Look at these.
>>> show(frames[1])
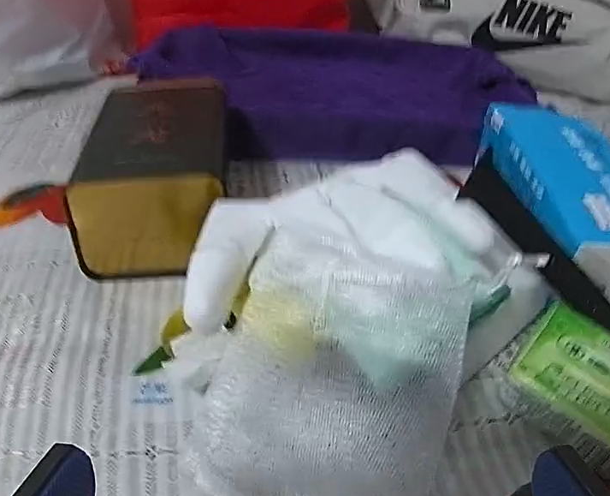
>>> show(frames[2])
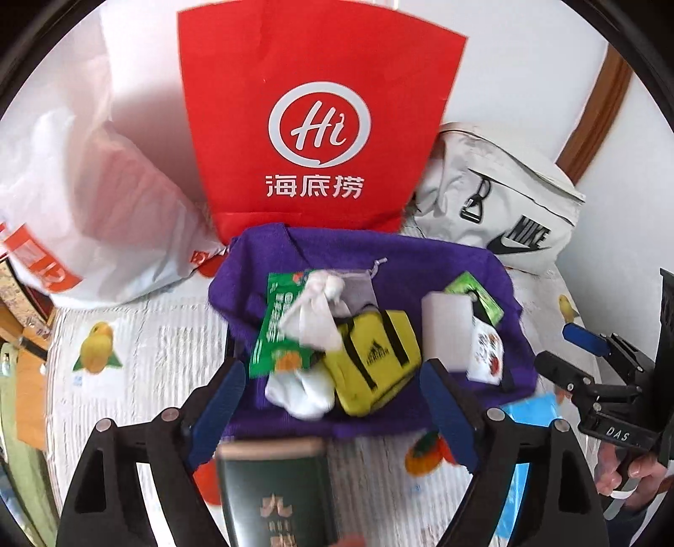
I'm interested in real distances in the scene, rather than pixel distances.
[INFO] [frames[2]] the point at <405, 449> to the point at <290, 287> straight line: 20 centimeters
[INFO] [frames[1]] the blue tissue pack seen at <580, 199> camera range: 25 centimeters
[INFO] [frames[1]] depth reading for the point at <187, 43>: 48 centimeters
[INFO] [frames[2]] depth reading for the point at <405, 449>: 21 centimeters
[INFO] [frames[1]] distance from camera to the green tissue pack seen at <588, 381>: 19 centimeters
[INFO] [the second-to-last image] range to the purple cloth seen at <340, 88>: 47 centimeters
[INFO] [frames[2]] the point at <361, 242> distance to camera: 29 centimeters
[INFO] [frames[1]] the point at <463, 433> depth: 20 centimeters
